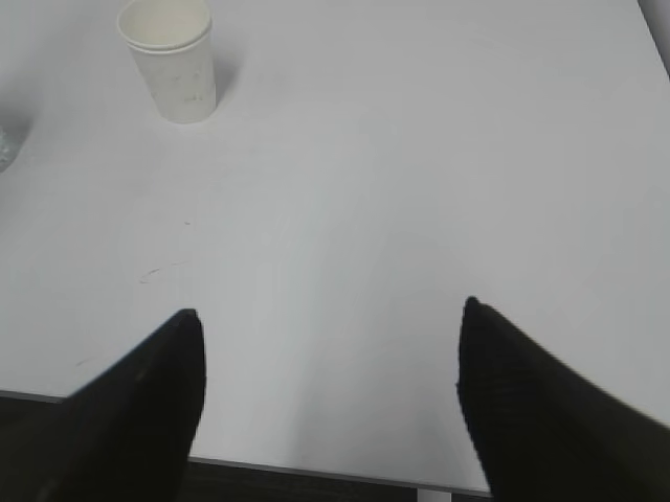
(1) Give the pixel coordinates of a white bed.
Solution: No white bed in view.
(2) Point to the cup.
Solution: (x=170, y=58)
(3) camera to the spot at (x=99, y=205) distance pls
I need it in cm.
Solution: 40.8
